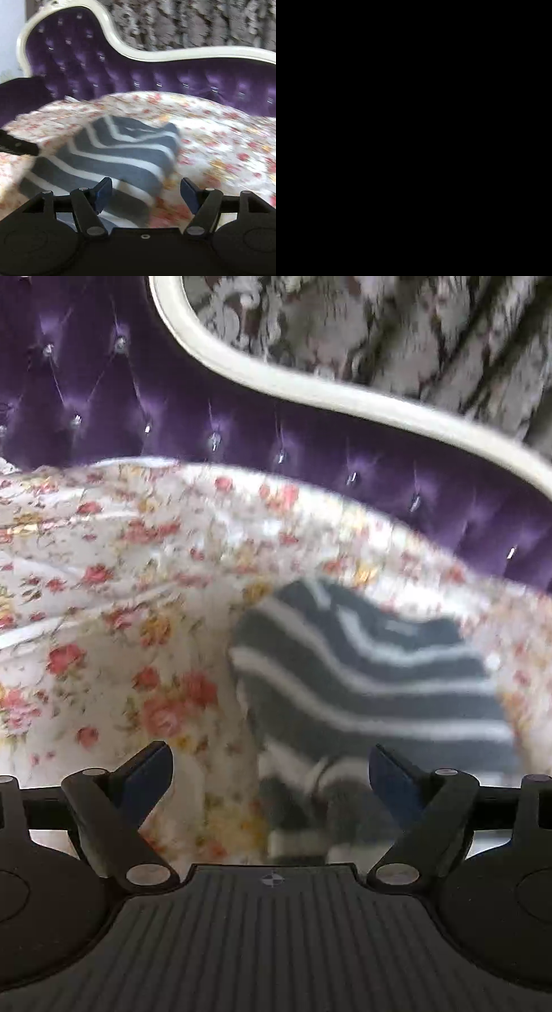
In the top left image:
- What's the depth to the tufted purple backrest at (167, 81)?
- about 55.8 cm
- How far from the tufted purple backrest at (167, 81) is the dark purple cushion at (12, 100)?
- about 64.7 cm
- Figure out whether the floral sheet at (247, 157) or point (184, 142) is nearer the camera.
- the floral sheet at (247, 157)
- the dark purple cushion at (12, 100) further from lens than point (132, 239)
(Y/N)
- Y
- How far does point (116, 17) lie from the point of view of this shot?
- about 56.5 cm
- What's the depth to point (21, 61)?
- about 62.4 cm
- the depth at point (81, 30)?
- about 61.1 cm
